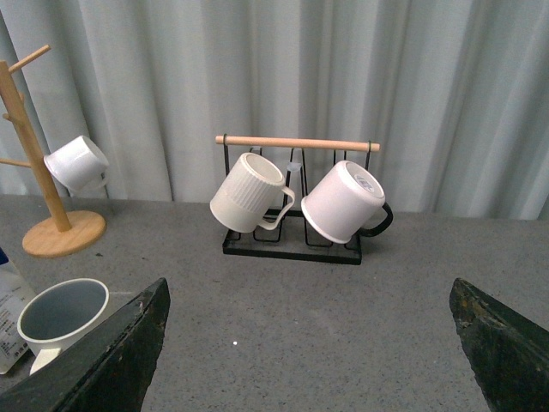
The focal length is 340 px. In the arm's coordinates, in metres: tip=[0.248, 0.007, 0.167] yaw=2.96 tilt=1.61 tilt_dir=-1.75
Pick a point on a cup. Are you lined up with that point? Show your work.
Cup: at (63, 316)
Going straight down, the gripper lands: below the picture
Offset right in the picture ~ -0.246 m
Offset up in the picture ~ 0.193 m
Picture right, in the arm's axes = (cos(yaw), sin(yaw)) = (cos(2.96), sin(2.96)) = (-0.984, 0.181)
Picture up, in the arm's axes = (-sin(yaw), cos(yaw)) = (-0.181, -0.984)
Move = offset right * picture right + offset up * picture up = -0.246 * (-0.984, 0.181) + 0.193 * (-0.181, -0.984) = (0.207, -0.234) m
Goal = tip + move = (0.248, 0.007) + (0.207, -0.234) = (0.455, -0.227) m
Distance to move = sqrt(0.207**2 + (-0.234)**2) = 0.312 m
Lined up (within 0.02 m)? 0.312 >= 0.02, so no
